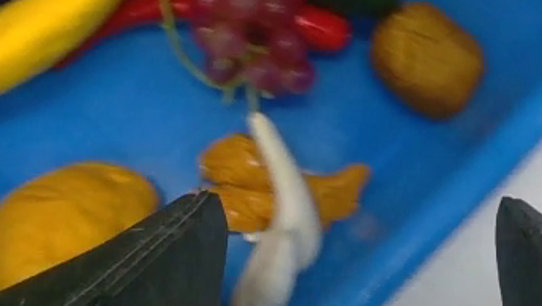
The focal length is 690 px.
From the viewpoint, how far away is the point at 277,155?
0.341 m

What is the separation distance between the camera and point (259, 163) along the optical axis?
352mm

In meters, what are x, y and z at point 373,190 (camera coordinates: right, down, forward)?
(0.056, 0.020, 0.366)

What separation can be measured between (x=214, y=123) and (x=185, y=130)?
0.61 inches

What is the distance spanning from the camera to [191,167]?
380mm

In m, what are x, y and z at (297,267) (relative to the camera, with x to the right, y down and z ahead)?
(0.014, 0.054, 0.328)

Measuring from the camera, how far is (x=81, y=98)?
38.7 cm

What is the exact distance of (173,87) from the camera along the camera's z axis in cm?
38.8

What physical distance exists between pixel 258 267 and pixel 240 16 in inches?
4.63

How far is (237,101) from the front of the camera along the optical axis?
38.6 centimetres

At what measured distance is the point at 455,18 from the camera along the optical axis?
36.2 centimetres

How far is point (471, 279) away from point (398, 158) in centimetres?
8.0

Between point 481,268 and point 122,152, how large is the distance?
0.207 m

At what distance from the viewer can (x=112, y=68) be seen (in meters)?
0.390

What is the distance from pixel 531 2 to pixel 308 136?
0.141 metres

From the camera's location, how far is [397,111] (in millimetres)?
384

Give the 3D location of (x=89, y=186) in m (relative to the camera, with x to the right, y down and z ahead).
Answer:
(-0.080, 0.015, 0.325)
